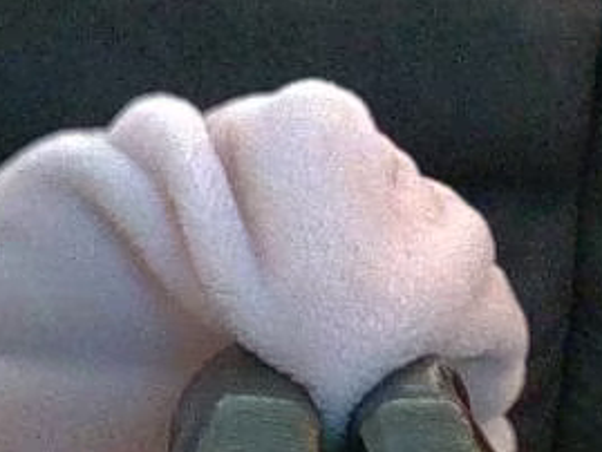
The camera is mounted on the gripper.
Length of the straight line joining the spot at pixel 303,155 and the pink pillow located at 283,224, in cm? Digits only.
0.9
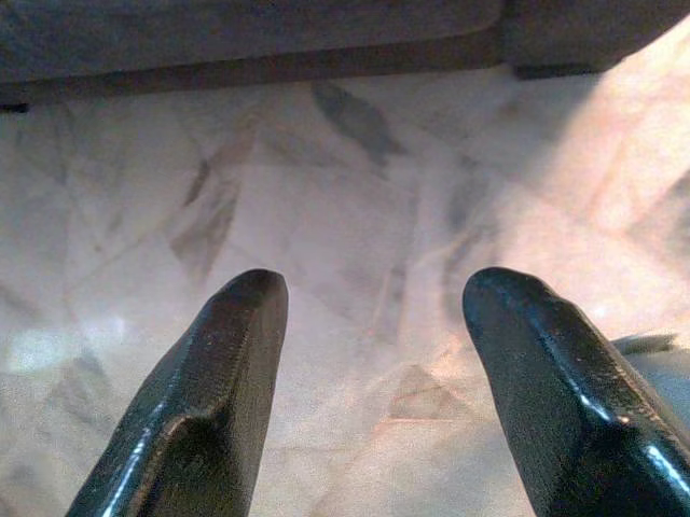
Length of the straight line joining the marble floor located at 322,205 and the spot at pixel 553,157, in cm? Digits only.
38.2
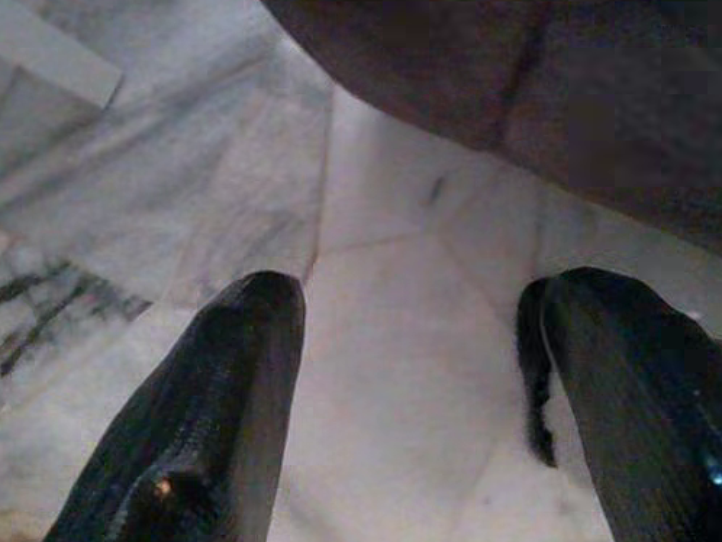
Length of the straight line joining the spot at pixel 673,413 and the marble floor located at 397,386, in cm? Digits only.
58.7
